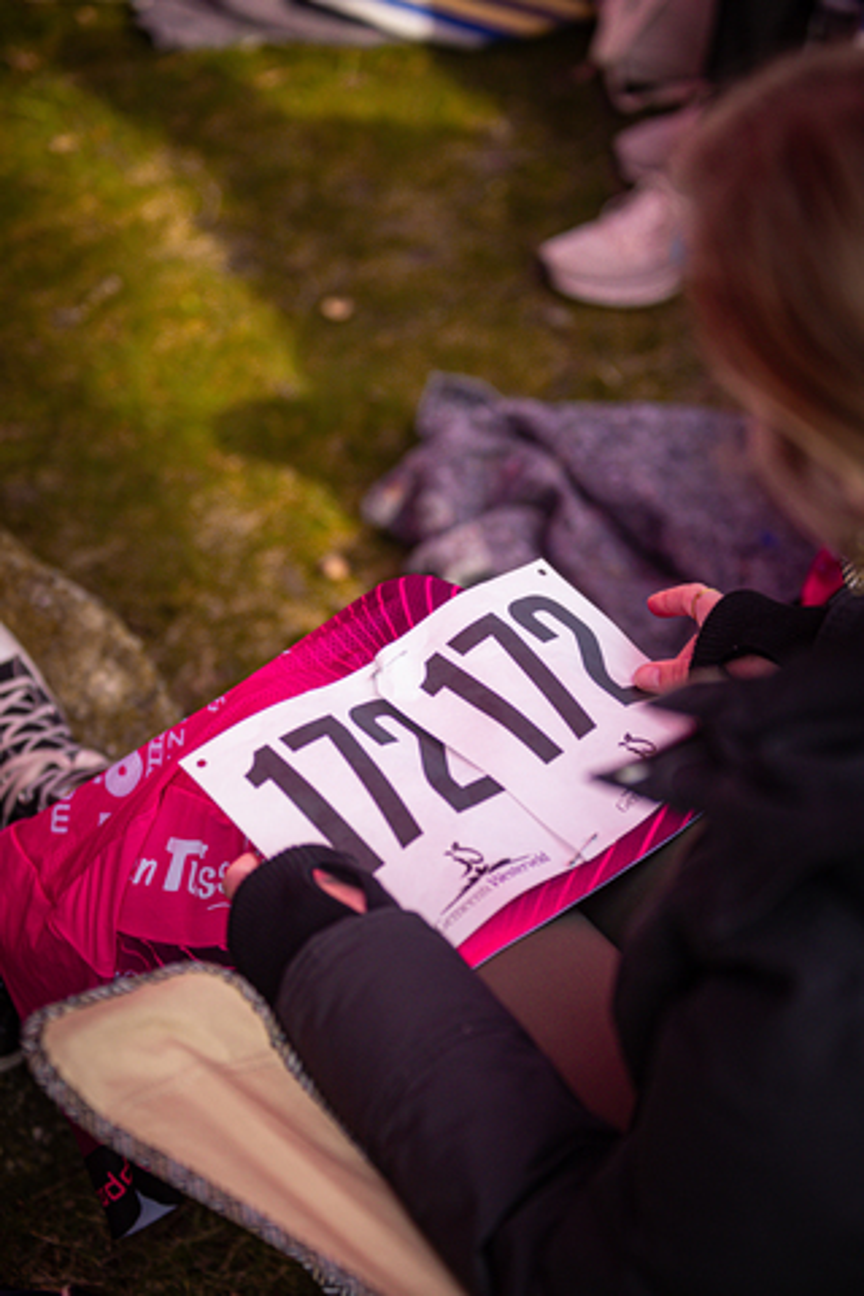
- If you stretched a string from the white sneaker located at <622, 252> straight to the black fingerless glove located at <290, 911>, how long would it be (meters)? Tell me briefly.
- Approximately 1.12 m.
- If you stretched a string from the grey blanket located at <589, 503> straight to the surface at <341, 290>, how long would it be (meters)? Tell me briefly.
- Approximately 0.48 m.
- If you stretched a string from the surface at <484, 889> straight to the surface at <554, 98>, how long would it be (meters)? Tell me briefly.
- Approximately 1.44 m.
- Which is the closer of the two, the white sneaker located at <622, 252> or the grey blanket? Answer in a sentence.
- The grey blanket is closest.
- If I'm looking through this camera, how far away is the black fingerless glove located at <290, 911> (meters)? Tell me briefly.
- Roughly 0.67 m.
- Give me the range from the camera to the surface at <484, 889>. Answer in meters. Tell me briefly.
- Roughly 0.74 m from the viewpoint.
